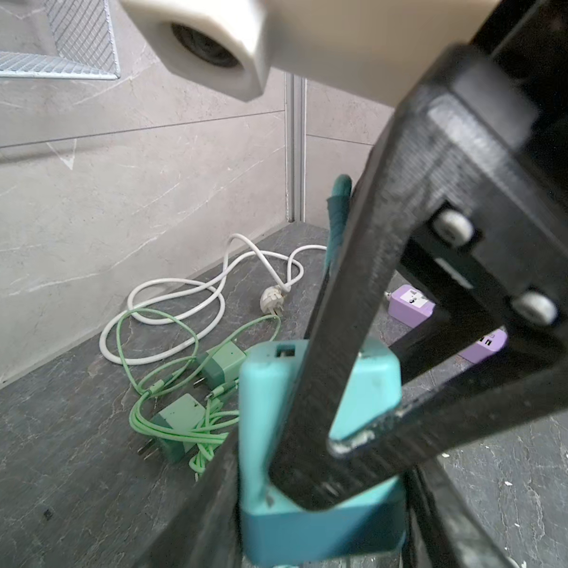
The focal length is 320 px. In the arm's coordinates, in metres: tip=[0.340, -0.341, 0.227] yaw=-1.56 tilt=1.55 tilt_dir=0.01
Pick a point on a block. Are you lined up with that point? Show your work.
Block: at (264, 383)
Going straight down, the gripper lands at: (324, 452)
Offset right in the picture ~ -0.014 m
Offset up in the picture ~ -0.005 m, after correcting for the viewing angle (in raw pixels, the point is above the landing spot)
Picture right, in the arm's axes = (cos(yaw), sin(yaw)) = (cos(-1.56), sin(-1.56)) = (0.011, -1.000)
Picture up, in the arm's axes = (-sin(yaw), cos(yaw)) = (1.000, 0.011)
Move = offset right * picture right + offset up * picture up = -0.014 * (0.011, -1.000) + (-0.005) * (1.000, 0.011) = (-0.005, 0.014) m
New position = tip + move = (0.340, -0.341) + (-0.005, 0.014) = (0.335, -0.327) m
Distance to move = sqrt((-0.005)**2 + 0.014**2) = 0.015 m
Lined up (within 0.02 m)? 0.015 < 0.02, so yes
